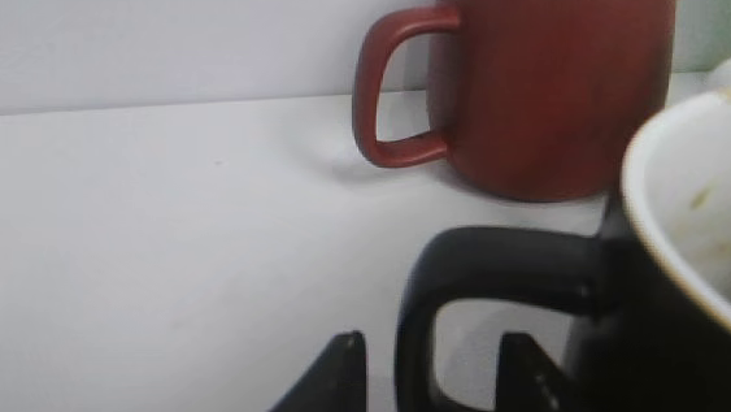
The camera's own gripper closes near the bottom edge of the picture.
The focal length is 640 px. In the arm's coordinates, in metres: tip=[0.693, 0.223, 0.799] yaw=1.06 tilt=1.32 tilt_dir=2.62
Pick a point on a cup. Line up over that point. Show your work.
Cup: at (727, 361)
Where the gripper would land: (430, 397)
Gap right in the image ≈ 0.031 m
Gap up in the image ≈ -0.029 m (measured parallel to the ground, though from here the point appears above the landing spot)
Image right, in the arm's axes = (cos(yaw), sin(yaw)) = (cos(1.06), sin(1.06)) = (0.489, 0.872)
Image up, in the arm's axes = (-sin(yaw), cos(yaw)) = (-0.872, 0.489)
Move = gap right × image right + gap up × image up = 0.031 × (0.489, 0.872) + (-0.029) × (-0.872, 0.489) = (0.040, 0.013) m
Target = tip + move = (0.693, 0.223) + (0.040, 0.013) = (0.733, 0.236) m
Distance to move = √(0.040² + 0.013²) = 0.042 m
Already lined up (within 0.02 m)? 0.042 ≥ 0.02, so no
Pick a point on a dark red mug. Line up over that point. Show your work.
Dark red mug: at (558, 63)
Where the gripper would land: (430, 397)
Gap right in the image ≈ 0.042 m
Gap up in the image ≈ 0.114 m
Image right, in the arm's axes = (cos(yaw), sin(yaw)) = (cos(1.06), sin(1.06)) = (0.489, 0.872)
Image up, in the arm's axes = (-sin(yaw), cos(yaw)) = (-0.872, 0.489)
Move = gap right × image right + gap up × image up = 0.042 × (0.489, 0.872) + 0.114 × (-0.872, 0.489) = (-0.079, 0.092) m
Target = tip + move = (0.693, 0.223) + (-0.079, 0.092) = (0.614, 0.315) m
Distance to move = √((-0.079)² + 0.092²) = 0.121 m
Already lined up (within 0.02 m)? 0.121 ≥ 0.02, so no
